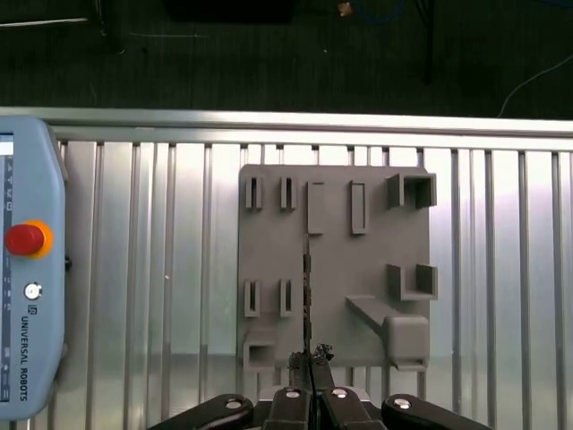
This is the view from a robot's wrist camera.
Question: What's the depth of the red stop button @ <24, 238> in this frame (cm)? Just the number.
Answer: 32.0

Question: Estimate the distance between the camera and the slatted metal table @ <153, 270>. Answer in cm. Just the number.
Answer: 38.3

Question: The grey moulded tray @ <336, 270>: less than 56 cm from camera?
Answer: yes

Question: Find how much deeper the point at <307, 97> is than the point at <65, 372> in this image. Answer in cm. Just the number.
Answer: 84.6

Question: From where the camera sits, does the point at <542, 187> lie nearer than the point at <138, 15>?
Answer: yes

